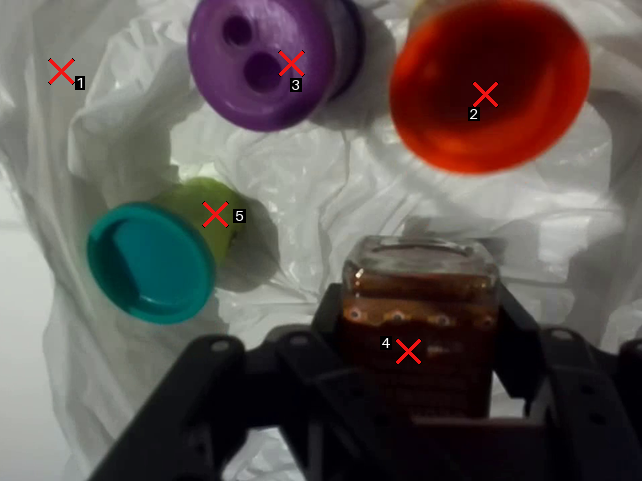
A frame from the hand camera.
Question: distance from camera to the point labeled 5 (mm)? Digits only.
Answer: 201

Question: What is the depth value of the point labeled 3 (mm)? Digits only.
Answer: 139

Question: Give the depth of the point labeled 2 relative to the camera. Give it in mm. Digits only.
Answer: 134

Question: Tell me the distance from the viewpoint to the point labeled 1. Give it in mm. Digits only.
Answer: 174

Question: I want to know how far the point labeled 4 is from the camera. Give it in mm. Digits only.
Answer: 136

